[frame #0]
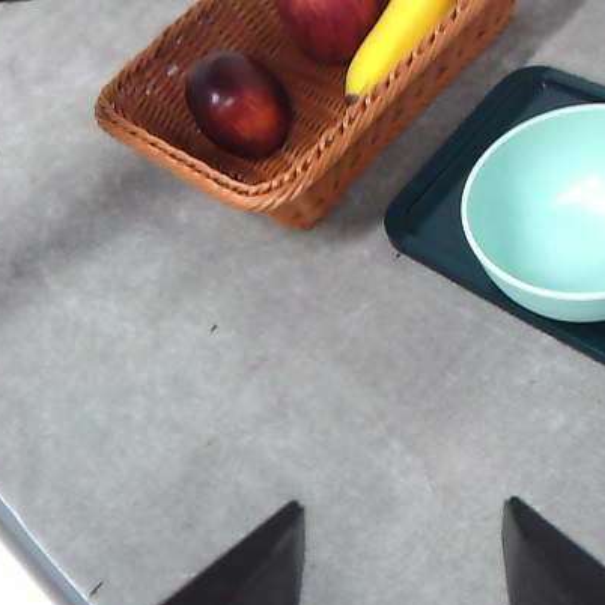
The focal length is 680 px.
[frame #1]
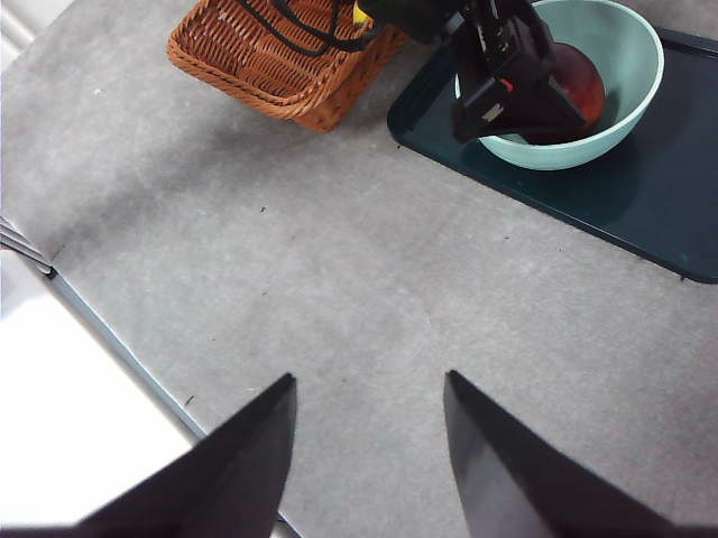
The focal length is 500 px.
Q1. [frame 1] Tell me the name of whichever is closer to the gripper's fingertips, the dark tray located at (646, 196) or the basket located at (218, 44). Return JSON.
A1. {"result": "dark tray"}

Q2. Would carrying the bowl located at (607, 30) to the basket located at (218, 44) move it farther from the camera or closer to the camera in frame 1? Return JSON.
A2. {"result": "farther"}

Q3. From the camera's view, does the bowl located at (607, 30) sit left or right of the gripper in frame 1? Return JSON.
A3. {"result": "right"}

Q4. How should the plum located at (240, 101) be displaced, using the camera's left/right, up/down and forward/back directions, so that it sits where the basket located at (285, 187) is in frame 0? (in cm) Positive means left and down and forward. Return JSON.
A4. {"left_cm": -3.8, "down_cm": 6.8, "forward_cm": -5.7}

